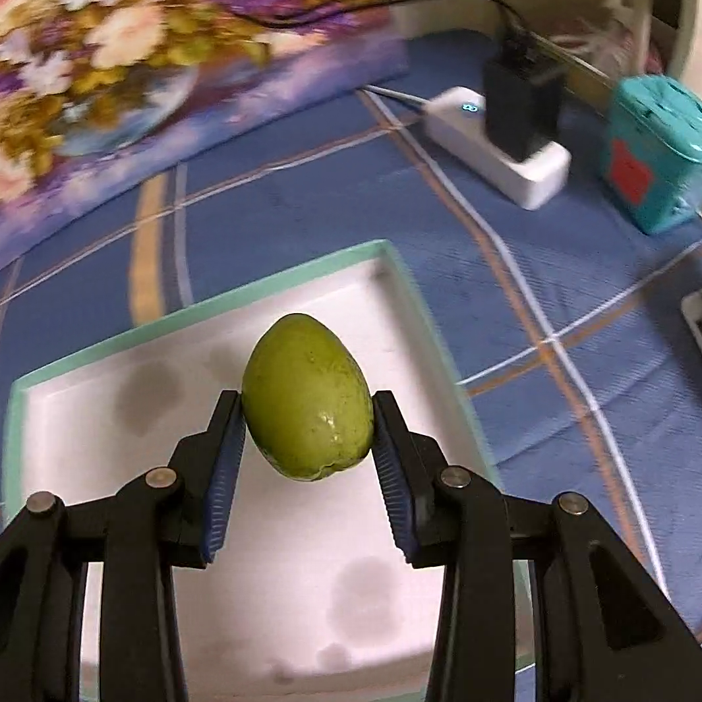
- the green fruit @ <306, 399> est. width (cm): 3.6
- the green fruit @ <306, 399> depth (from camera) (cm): 10.4
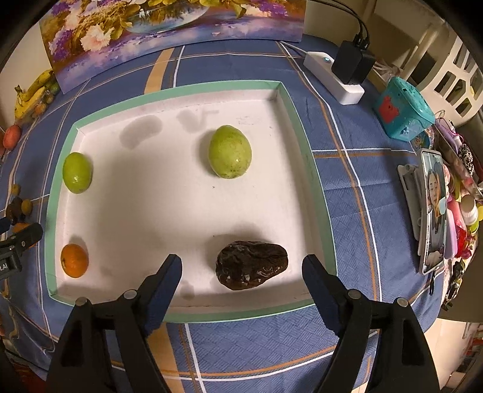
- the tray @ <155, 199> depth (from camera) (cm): 16.6
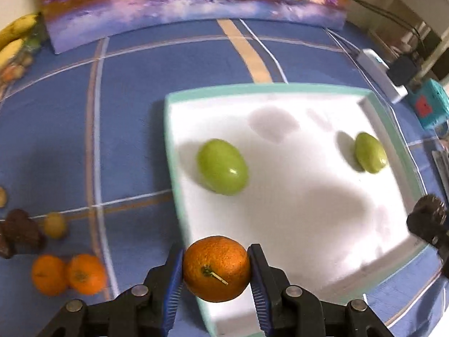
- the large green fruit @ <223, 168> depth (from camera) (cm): 17.5
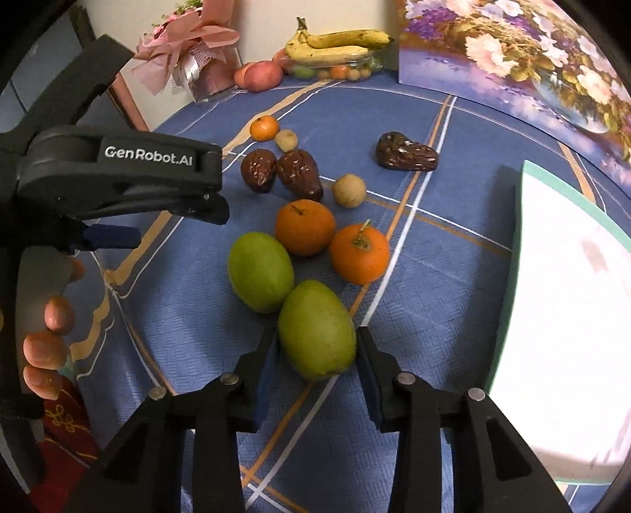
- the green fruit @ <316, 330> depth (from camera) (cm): 10.5
